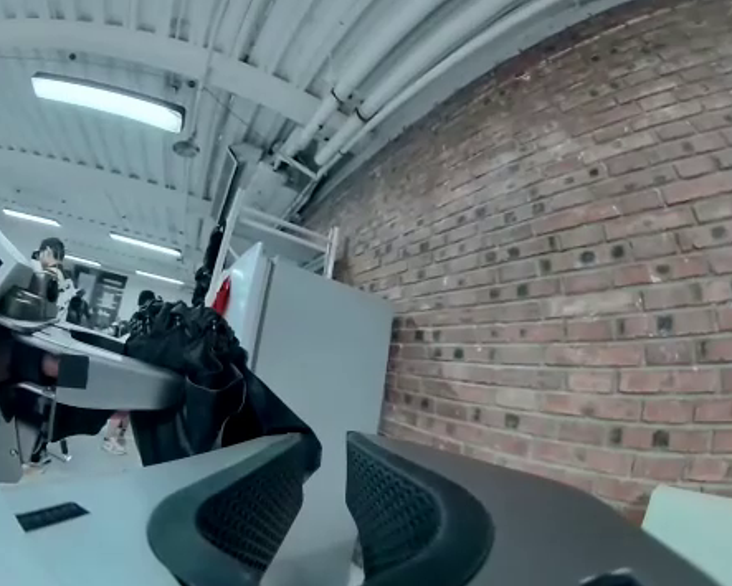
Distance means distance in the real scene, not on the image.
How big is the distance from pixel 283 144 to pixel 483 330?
1.978 metres

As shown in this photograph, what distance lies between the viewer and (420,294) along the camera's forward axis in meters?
0.952

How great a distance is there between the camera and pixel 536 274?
64.6cm

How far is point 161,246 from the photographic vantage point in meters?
3.304

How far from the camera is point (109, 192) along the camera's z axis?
2.158m

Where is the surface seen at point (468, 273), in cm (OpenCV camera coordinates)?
(33.9, -6.7, 81.8)

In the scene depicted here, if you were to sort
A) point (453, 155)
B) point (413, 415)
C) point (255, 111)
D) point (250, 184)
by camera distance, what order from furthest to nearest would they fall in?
point (250, 184)
point (255, 111)
point (453, 155)
point (413, 415)

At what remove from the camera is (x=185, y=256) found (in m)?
3.594

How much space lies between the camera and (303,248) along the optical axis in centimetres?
141.3

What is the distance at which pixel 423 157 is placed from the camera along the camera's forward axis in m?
1.137

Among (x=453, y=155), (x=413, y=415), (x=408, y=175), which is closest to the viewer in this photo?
(x=413, y=415)

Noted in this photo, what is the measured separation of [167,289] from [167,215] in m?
1.967

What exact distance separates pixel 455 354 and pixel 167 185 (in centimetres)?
327.6

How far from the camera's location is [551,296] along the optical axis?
1.974 feet

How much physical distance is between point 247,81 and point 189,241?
3250 millimetres

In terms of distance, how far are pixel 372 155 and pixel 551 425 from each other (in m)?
1.620

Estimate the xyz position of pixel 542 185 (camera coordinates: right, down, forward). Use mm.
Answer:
(542, -326, 675)

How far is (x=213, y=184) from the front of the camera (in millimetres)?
2313

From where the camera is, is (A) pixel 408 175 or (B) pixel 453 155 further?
(A) pixel 408 175

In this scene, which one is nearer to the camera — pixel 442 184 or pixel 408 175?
pixel 442 184

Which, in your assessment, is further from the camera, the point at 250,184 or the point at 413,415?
the point at 250,184

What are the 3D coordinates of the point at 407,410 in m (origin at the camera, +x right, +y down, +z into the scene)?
(0.155, 0.414, 0.843)

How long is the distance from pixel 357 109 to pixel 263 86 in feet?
2.205
